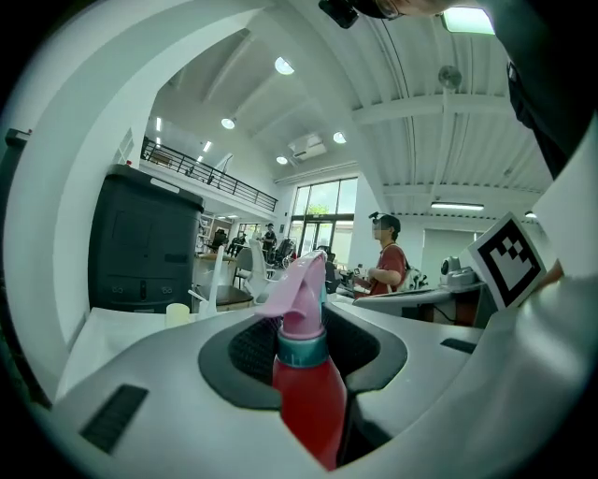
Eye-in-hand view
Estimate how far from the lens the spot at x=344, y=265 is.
522.9 cm
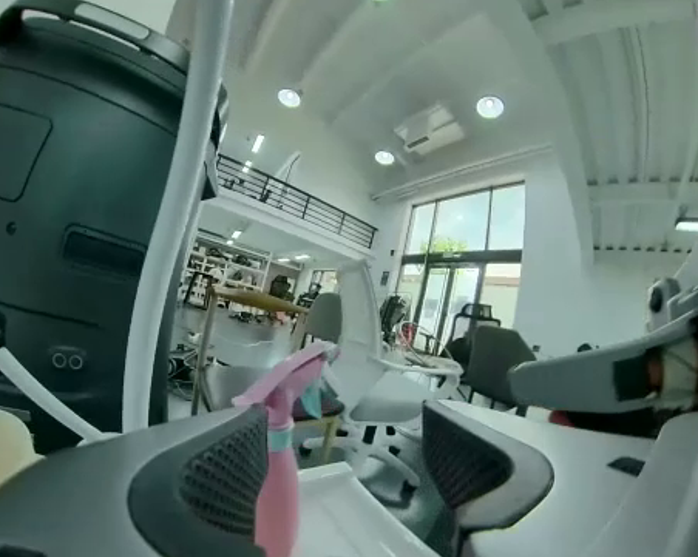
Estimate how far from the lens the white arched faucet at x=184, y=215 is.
10.2 cm
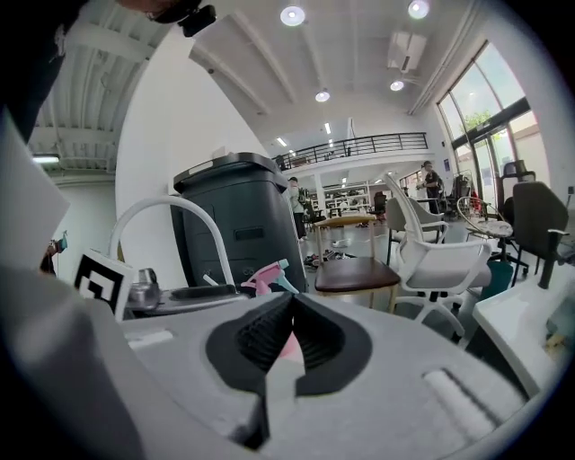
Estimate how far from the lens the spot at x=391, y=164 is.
433.6 cm
